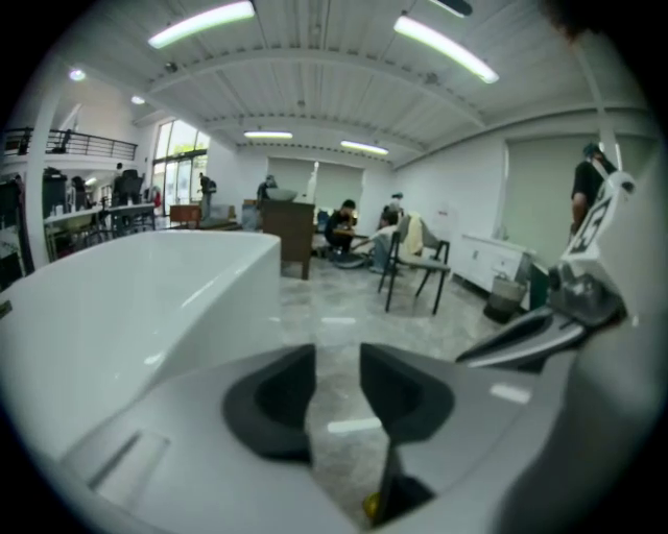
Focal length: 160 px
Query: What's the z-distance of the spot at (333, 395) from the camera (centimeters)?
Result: 53.7 cm
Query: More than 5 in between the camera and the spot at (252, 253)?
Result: yes
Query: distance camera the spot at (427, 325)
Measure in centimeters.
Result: 105.0 cm
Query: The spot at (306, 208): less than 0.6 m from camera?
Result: no
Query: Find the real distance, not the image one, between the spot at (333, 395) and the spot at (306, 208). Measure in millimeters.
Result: 1341 mm
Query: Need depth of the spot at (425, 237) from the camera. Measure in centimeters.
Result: 134.7 cm
